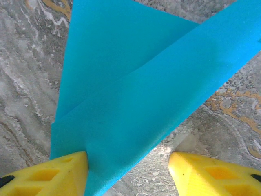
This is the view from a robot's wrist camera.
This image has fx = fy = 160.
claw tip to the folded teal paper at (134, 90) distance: 4.3 cm
